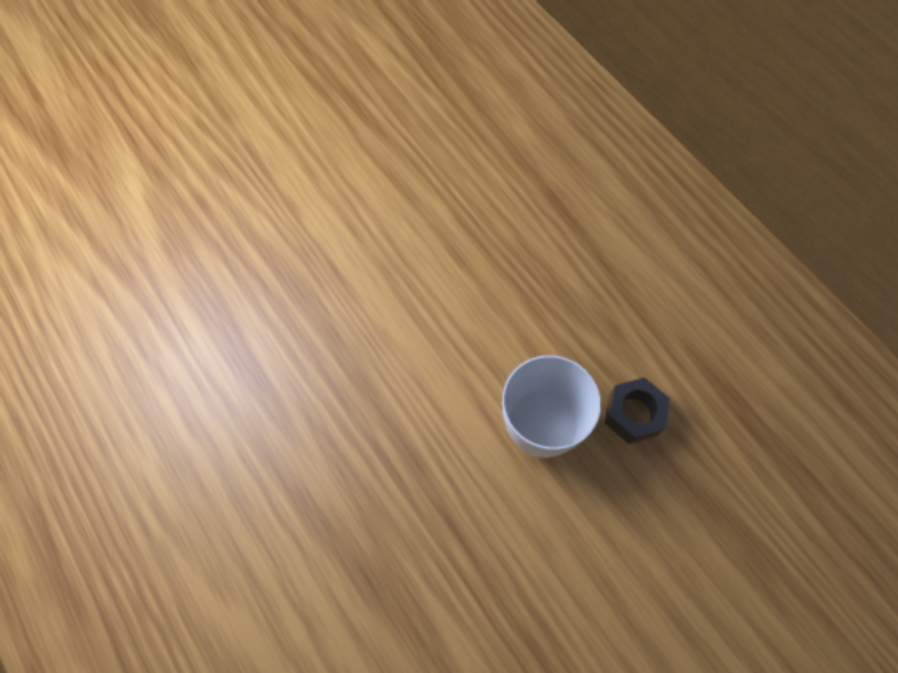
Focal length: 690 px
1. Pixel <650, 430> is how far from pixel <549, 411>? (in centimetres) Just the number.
7
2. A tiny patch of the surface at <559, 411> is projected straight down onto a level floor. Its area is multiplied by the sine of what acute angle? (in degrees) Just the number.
90
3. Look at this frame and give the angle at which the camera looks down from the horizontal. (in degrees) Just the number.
67
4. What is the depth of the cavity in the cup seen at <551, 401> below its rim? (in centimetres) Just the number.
5
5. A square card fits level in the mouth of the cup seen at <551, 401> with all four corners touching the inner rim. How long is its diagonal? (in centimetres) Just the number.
6
